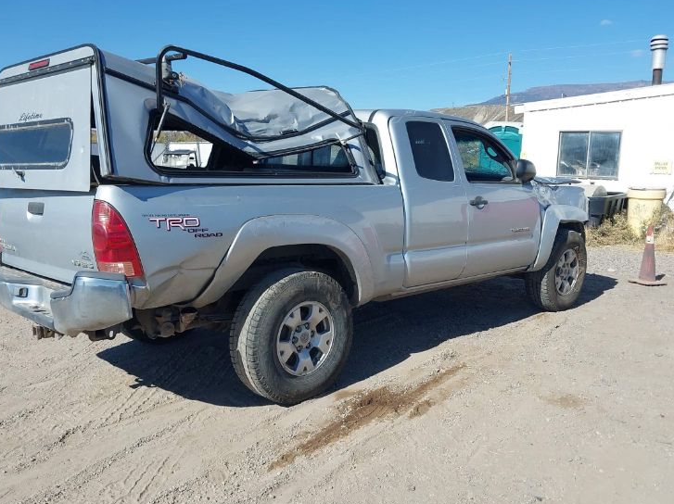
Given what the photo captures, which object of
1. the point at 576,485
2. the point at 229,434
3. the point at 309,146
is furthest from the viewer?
the point at 309,146

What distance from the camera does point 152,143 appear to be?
3.60 meters

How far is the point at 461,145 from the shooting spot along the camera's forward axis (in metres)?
5.53

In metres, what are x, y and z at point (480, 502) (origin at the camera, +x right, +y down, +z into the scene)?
(0.72, 1.25, 3.05)

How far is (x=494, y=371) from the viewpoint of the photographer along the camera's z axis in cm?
479

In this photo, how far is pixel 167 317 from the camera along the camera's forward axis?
3.74 m

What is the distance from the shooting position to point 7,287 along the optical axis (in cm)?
377

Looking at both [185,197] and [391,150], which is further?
[391,150]

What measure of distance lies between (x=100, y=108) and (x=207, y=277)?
1.12 meters

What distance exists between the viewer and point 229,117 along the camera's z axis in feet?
13.7

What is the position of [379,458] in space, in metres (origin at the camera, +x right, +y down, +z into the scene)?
(0.24, 1.18, 3.46)

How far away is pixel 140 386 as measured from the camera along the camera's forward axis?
177 inches

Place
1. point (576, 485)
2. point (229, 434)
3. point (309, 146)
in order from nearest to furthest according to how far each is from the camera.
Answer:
point (576, 485) < point (229, 434) < point (309, 146)

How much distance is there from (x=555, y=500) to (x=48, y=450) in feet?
9.32

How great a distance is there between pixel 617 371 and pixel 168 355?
363 centimetres

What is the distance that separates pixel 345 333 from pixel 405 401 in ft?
2.06

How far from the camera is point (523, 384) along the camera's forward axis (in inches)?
178

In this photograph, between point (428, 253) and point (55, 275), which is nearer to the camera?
point (55, 275)

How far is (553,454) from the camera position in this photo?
11.4 ft

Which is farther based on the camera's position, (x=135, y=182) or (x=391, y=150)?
(x=391, y=150)

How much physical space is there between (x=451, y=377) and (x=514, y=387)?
1.52ft

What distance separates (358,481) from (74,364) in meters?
2.79

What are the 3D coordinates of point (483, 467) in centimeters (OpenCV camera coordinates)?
(81, 119, 336)
